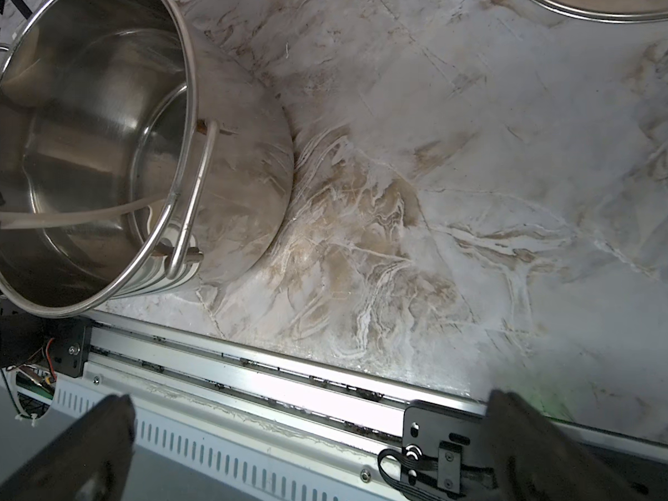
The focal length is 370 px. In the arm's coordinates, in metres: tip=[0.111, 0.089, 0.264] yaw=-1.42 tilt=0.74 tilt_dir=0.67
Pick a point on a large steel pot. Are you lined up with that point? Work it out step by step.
Large steel pot: pixel (126, 114)
Spot straight below the gripper: (439, 310)
Gap right in the image ~ -0.346 m
Gap up in the image ~ 0.202 m
Image right, in the arm's axes = (cos(yaw), sin(yaw)) = (cos(-1.42), sin(-1.42)) = (0.150, -0.989)
Image up, in the arm's axes = (-sin(yaw), cos(yaw)) = (0.989, 0.150)
Move = gap right * image right + gap up * image up = -0.346 * (0.150, -0.989) + 0.202 * (0.989, 0.150) = (0.148, 0.372) m
New position = tip + move = (0.111, 0.089) + (0.148, 0.372) = (0.259, 0.461) m
Distance to move = sqrt(0.148**2 + 0.372**2) = 0.400 m
Lined up (within 0.02 m)? 0.400 >= 0.02, so no
